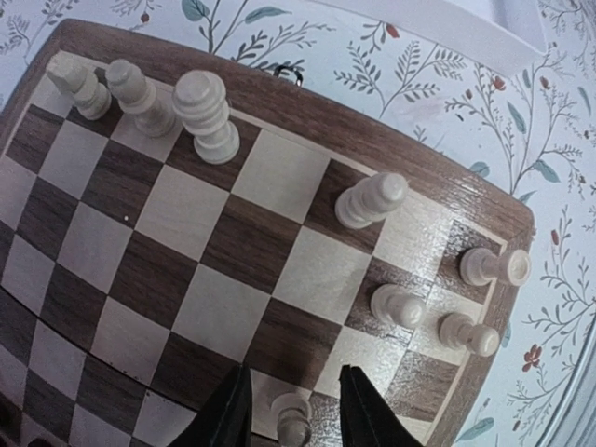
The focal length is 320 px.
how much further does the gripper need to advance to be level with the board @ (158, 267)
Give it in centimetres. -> 3.4 centimetres
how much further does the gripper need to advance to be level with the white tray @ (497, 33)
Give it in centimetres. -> 10.7 centimetres
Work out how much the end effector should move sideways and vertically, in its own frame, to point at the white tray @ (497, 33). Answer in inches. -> 4.6 inches to the right; 4.9 inches up
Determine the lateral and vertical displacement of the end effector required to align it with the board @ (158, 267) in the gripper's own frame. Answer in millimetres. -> 54 millimetres to the left; 20 millimetres up
